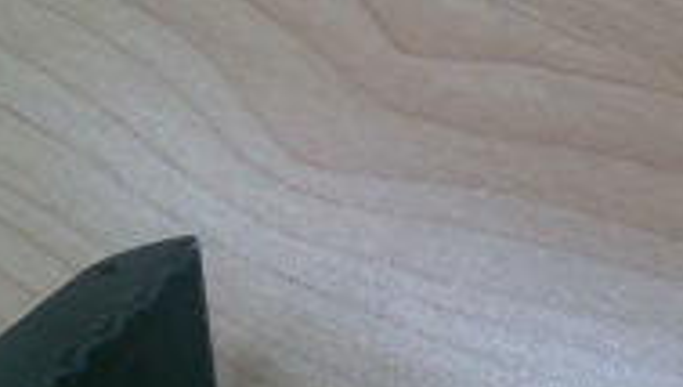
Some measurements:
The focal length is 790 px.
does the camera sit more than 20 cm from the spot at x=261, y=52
no
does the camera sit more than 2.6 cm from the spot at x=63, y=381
yes
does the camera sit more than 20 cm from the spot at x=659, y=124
no
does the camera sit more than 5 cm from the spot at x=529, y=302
yes
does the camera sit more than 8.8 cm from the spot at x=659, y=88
yes
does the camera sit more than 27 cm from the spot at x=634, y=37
no
